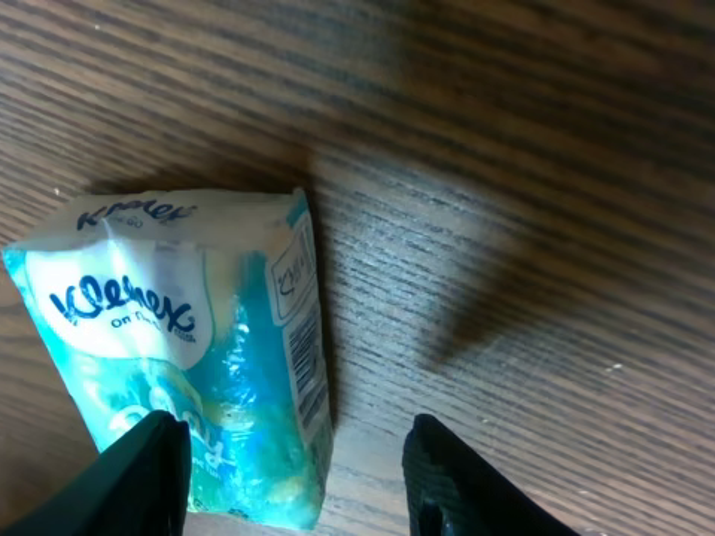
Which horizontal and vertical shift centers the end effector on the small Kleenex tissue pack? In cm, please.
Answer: left: 1.8 / up: 3.8
